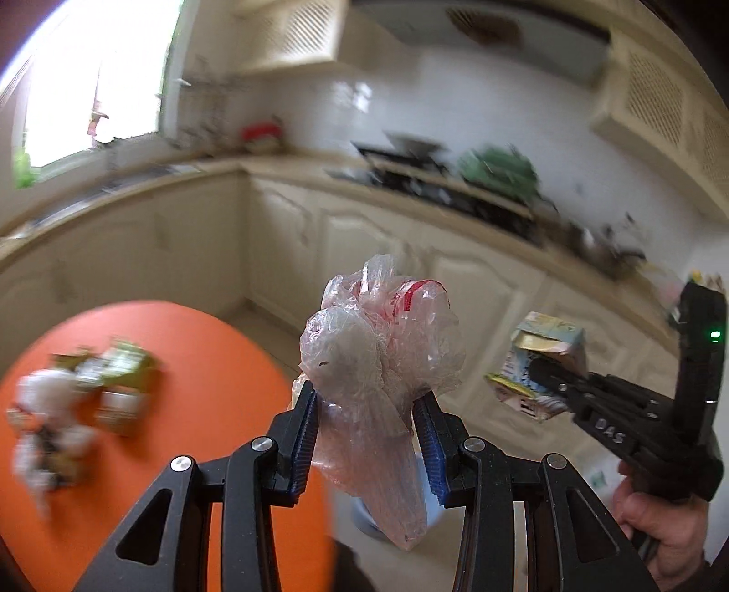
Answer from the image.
Find a crumpled plastic bag and give the pixel.
Answer:
(381,360)
At which pixel can you see an orange table, and how far away, in centimeters?
Answer:
(205,364), 34.6 cm
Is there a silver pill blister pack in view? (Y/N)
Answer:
N
